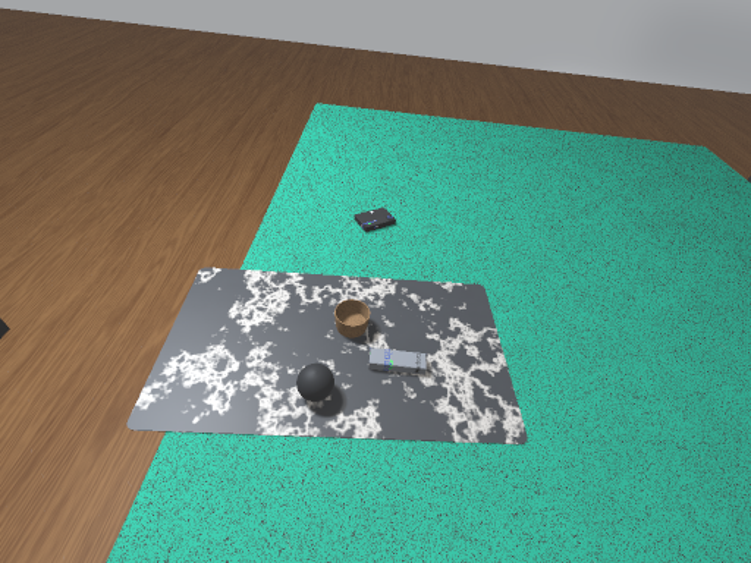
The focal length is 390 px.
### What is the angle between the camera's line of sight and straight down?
46°.

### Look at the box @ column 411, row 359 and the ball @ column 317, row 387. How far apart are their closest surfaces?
5.0 centimetres.

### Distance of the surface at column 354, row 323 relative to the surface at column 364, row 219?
23.9 centimetres.

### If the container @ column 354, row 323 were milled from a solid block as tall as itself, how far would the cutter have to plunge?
2.3 centimetres.

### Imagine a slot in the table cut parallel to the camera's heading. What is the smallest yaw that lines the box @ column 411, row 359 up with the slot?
89°.

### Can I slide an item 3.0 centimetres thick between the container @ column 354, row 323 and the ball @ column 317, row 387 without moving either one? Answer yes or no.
Yes.

